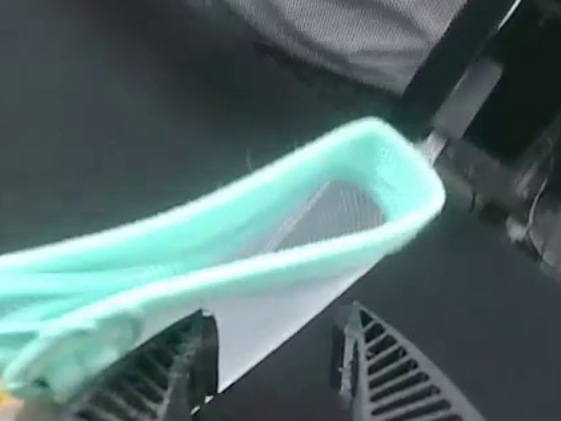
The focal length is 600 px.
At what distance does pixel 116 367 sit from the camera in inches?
4.28

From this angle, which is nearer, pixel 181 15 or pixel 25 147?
pixel 25 147

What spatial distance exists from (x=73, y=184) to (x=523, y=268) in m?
0.33

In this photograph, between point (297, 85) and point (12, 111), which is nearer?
point (12, 111)

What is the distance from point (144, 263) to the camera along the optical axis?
130 millimetres

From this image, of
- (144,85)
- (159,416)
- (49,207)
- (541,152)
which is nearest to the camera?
(159,416)

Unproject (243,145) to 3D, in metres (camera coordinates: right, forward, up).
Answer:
(-0.028, 0.449, 0.048)

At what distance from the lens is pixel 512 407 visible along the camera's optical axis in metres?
0.38

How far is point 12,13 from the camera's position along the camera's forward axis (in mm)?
464

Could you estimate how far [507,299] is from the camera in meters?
0.43

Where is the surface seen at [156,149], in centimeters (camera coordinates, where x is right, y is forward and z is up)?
(-8.6, 42.0, 4.2)

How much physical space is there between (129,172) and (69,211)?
0.169 ft

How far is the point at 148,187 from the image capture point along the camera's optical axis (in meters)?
0.40

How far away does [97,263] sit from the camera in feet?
0.41

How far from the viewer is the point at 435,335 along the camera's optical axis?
1.288ft

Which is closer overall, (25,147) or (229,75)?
(25,147)

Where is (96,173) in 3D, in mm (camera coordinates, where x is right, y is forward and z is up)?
(-119, 391, 24)

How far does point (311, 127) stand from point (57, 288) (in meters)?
0.38

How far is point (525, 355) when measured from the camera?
1.329 feet

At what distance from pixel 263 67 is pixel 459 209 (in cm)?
19.9

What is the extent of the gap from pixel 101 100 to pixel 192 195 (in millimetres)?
101

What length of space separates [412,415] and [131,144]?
34.9 cm

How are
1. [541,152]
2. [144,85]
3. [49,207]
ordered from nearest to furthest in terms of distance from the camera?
1. [49,207]
2. [144,85]
3. [541,152]
